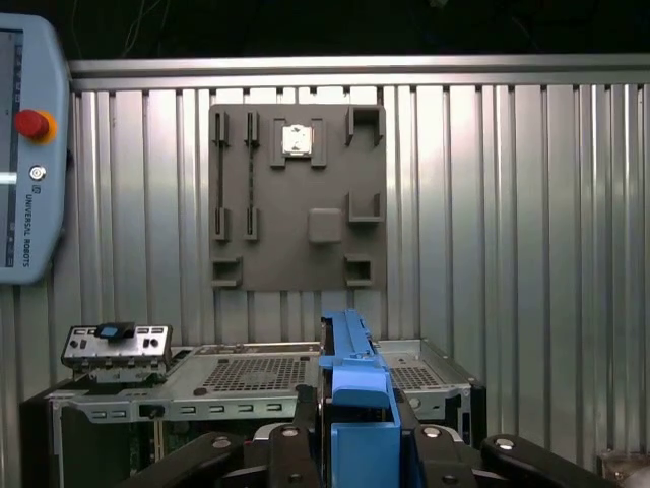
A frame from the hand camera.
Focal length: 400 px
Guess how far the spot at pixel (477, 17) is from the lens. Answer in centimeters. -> I'd say 129.2 cm.
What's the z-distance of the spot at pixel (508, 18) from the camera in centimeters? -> Around 129.5 cm.
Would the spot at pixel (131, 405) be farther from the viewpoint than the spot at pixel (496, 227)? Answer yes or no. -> no
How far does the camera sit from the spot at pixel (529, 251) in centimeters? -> Roughly 48.1 cm from the viewpoint.
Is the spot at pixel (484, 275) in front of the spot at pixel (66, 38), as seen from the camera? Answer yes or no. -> yes
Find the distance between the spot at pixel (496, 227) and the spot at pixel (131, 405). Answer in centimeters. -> They're about 42.0 cm apart.
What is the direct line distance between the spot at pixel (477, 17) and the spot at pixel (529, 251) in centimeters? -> The distance is about 113.6 cm.
